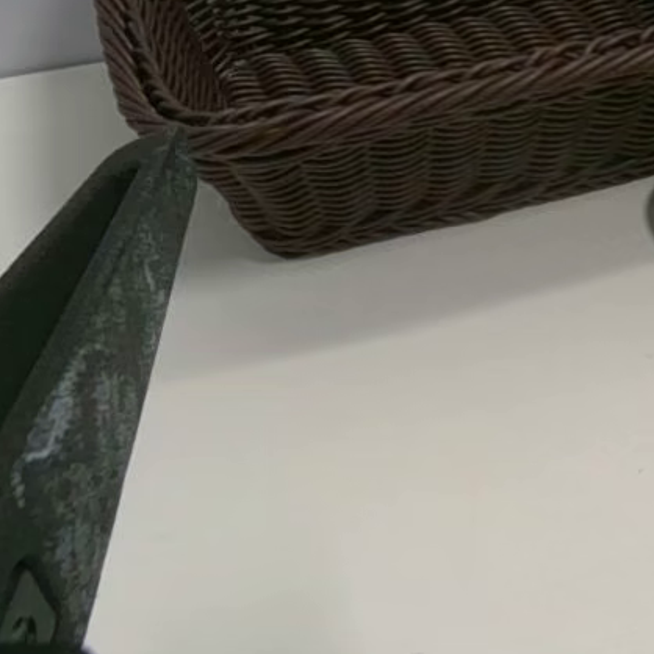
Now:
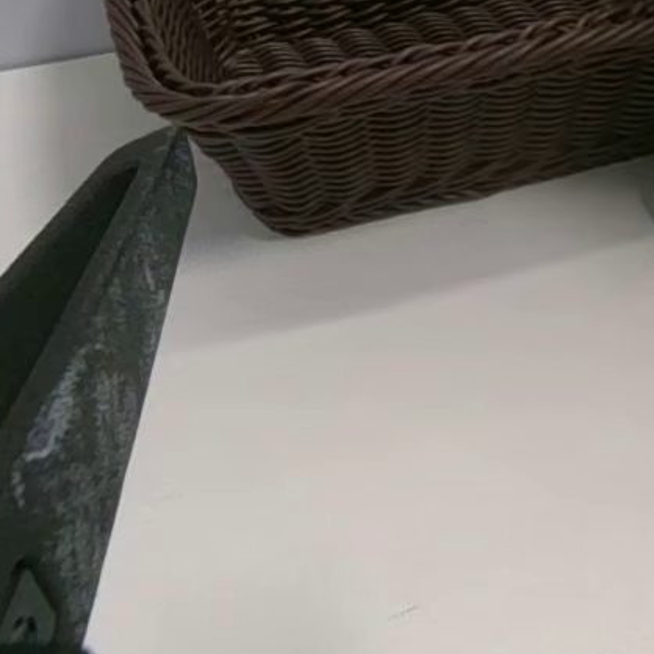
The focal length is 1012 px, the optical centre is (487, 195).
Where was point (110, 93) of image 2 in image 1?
[103, 106]
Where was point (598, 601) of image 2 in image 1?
[603, 648]
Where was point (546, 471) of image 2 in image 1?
[550, 510]
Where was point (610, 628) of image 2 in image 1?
out of view
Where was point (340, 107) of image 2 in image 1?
[340, 135]
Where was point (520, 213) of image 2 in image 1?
[523, 235]
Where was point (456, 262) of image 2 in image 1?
[457, 286]
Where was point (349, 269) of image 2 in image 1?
[348, 294]
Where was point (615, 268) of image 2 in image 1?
[620, 294]
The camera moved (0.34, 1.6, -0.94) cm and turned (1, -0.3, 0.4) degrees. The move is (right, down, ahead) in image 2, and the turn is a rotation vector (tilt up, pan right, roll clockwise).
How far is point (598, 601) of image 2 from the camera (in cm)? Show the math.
In image 1: (603, 648)
Lens distortion: small
Corrected for the turn = (603, 648) rotated by (-1, 0.3, -0.4) degrees = (613, 669)
Parallax in y = 669 - 601 = 68 px
Pixels from centre = 669 - 195 = 474 px
Depth = (focal length · move down - pixels from centre · move ahead) / parallax = (1012 · 1.6 - 474 · (-0.94)) / 68 = (1619.2 - (-445.56)) / 68 = 2064.76 / 68 = 30.4 cm
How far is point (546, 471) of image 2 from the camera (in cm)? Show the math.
In image 1: (550, 510)
Lens distortion: small
Corrected for the turn = (550, 510) rotated by (-1, 0.3, -0.4) degrees = (558, 529)
Parallax in y = 529 - 471 = 58 px
Pixels from centre = 529 - 195 = 334 px
Depth = (focal length · move down - pixels from centre · move ahead) / parallax = (1012 · 1.6 - 334 · (-0.94)) / 58 = (1619.2 - (-313.96)) / 58 = 1933.16 / 58 = 33.3 cm
